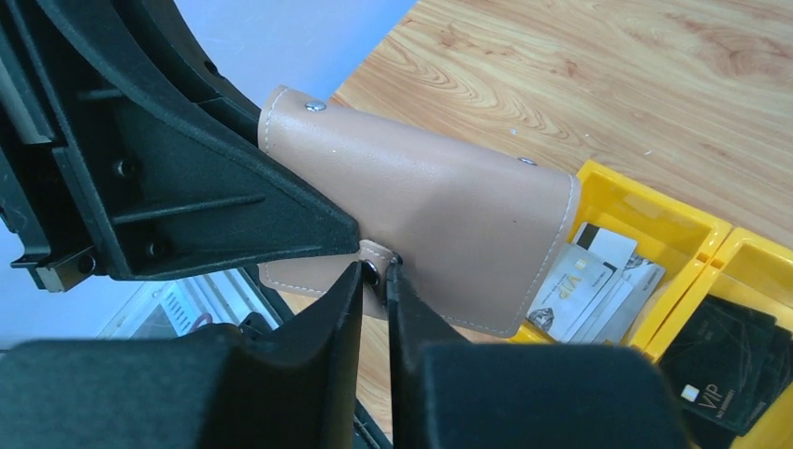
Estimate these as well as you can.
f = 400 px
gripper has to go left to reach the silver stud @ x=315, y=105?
Yep

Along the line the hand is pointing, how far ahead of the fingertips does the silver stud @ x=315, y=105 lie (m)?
Around 0.035 metres

